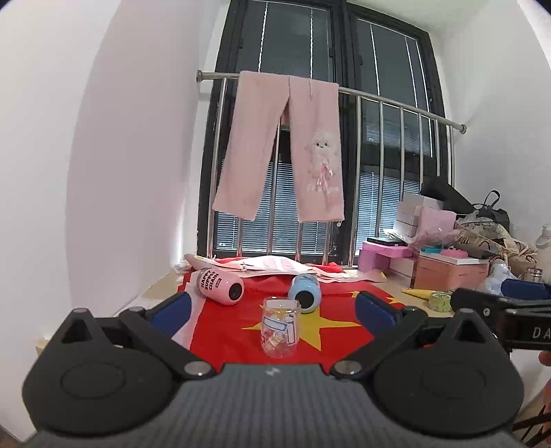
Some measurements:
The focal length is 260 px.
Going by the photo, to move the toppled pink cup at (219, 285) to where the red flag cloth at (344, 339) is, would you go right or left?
right
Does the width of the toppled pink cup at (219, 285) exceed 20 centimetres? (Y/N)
N
